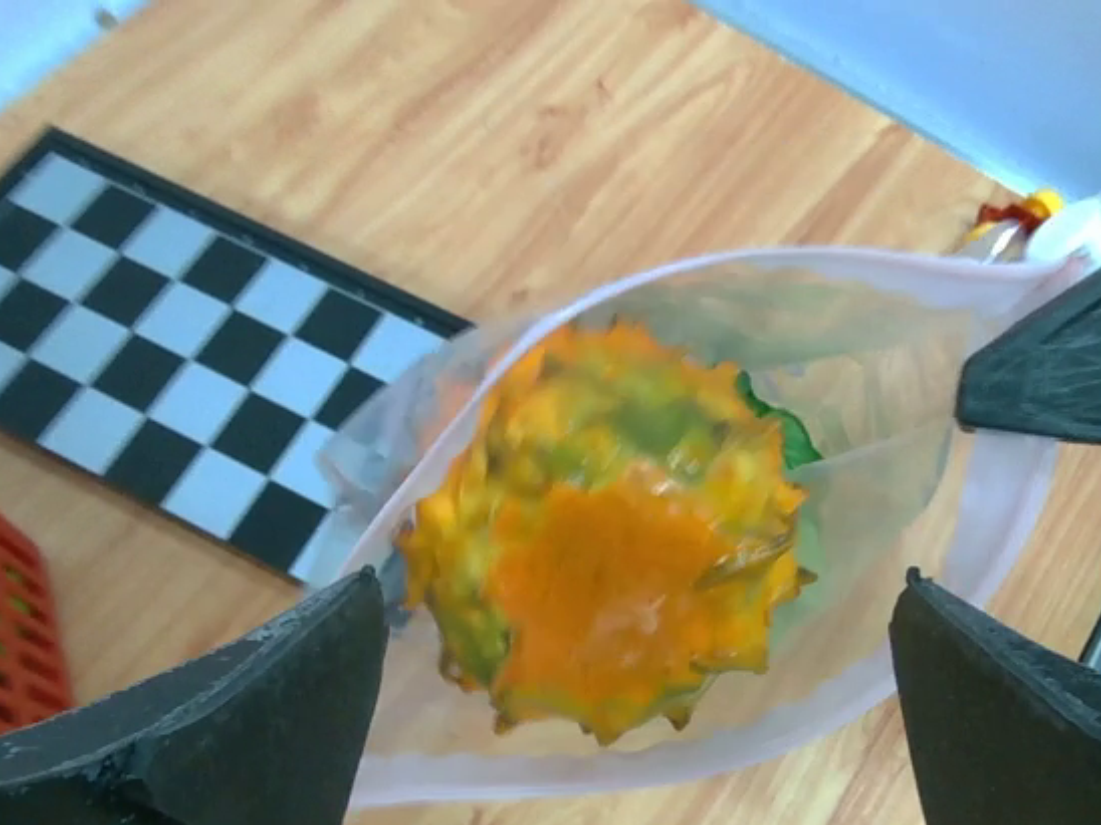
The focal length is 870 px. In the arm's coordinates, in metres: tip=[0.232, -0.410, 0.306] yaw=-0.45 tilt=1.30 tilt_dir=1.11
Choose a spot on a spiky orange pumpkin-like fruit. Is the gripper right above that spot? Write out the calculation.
Spiky orange pumpkin-like fruit: pixel (593, 542)
Where the gripper would land: (634, 630)
Offset right in the image ≈ -0.009 m
Offset up in the image ≈ 0.017 m
Image right, in the arm's axes = (cos(yaw), sin(yaw)) = (cos(-0.45), sin(-0.45)) = (0.900, -0.435)
Image up, in the arm's axes = (-sin(yaw), cos(yaw)) = (0.435, 0.900)
Move = offset right × image right + offset up × image up = -0.009 × (0.900, -0.435) + 0.017 × (0.435, 0.900) = (-0.001, 0.019) m
New position = tip + move = (0.232, -0.410) + (-0.001, 0.019) = (0.231, -0.391) m
Length of the move = √((-0.001)² + 0.019²) = 0.019 m
Lined up (within 0.02 m)? 0.019 < 0.02, so yes
